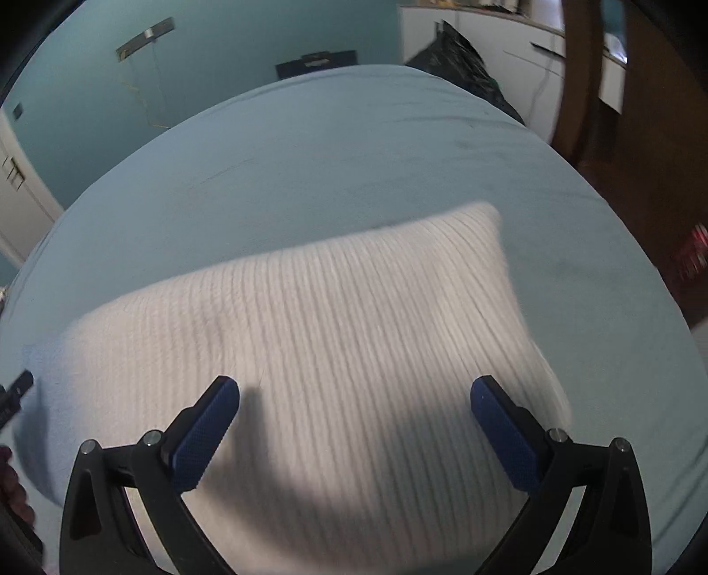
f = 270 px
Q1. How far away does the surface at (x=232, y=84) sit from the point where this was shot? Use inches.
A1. 36.8 inches.

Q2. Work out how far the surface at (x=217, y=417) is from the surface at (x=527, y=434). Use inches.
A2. 4.1 inches.

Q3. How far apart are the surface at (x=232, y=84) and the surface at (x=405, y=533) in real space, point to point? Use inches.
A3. 62.9 inches.

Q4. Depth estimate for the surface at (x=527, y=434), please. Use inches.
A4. 2.5 inches.

